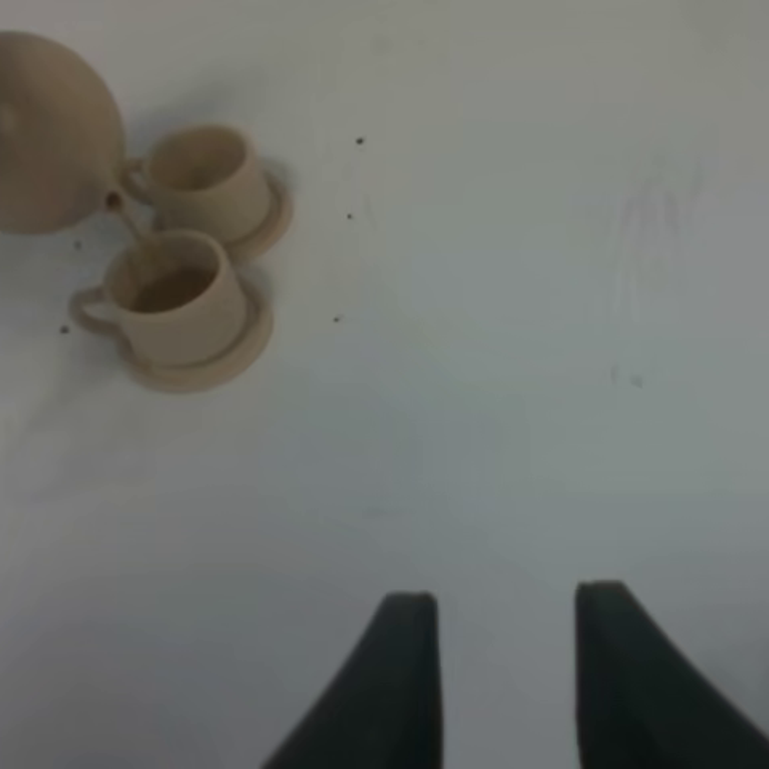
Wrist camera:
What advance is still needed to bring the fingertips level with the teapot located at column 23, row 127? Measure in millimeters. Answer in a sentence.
Looking down the gripper's axis, the fingertips are behind the teapot located at column 23, row 127 by 303 mm.

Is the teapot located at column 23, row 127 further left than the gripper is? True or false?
true

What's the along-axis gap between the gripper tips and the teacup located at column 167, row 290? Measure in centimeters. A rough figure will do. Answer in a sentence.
Looking down the gripper's axis, the fingertips are behind the teacup located at column 167, row 290 by 35 cm.

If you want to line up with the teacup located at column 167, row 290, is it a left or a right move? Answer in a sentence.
With the gripper as reference, the teacup located at column 167, row 290 sits to the left.

